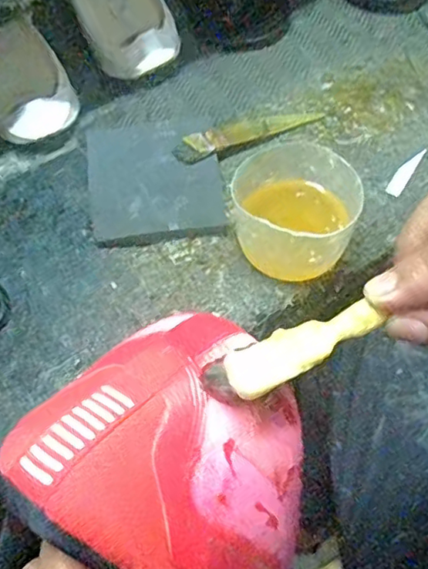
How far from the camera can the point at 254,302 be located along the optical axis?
47.3cm

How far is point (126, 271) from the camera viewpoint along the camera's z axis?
19.65 inches

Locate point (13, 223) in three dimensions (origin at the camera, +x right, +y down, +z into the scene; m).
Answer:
(-0.184, -0.055, 0.532)

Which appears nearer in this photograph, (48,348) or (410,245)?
(410,245)

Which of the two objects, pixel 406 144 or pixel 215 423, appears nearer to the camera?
pixel 215 423

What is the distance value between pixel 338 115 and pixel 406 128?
0.214 ft

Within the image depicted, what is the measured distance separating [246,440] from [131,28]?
1.762 feet

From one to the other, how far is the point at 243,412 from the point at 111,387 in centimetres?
4.1

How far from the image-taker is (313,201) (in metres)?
0.47

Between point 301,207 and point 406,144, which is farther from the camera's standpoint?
point 406,144

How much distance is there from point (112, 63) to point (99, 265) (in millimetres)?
227

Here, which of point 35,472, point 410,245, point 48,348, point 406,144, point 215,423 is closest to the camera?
point 35,472

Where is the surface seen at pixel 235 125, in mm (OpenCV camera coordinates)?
(20, -144, 528)

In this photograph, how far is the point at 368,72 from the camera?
56.8 centimetres

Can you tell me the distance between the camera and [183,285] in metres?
0.48

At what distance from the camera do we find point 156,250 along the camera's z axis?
0.50m

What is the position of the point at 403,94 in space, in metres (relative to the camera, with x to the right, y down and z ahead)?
(0.182, -0.181, 0.555)

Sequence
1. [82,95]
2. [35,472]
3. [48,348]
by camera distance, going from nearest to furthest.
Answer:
[35,472] < [48,348] < [82,95]

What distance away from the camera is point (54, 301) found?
0.49 metres

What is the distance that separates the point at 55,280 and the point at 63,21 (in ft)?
0.91

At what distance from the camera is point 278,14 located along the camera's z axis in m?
0.62

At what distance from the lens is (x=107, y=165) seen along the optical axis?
533 millimetres
